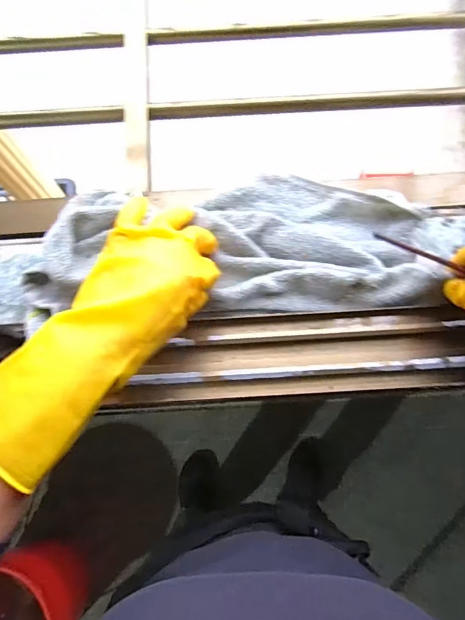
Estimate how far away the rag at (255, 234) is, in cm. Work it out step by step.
Opposite edges: (39, 257), (464, 237)
Real span ~ 40.8 cm
Apparent span = sqrt((464 - 39)**2 + (257 - 237)**2) = 425 px
Focal length ~ 410 px
Depth = focal length * real span / apparent span = 410 * 40.8 / 425 = 39.4 cm
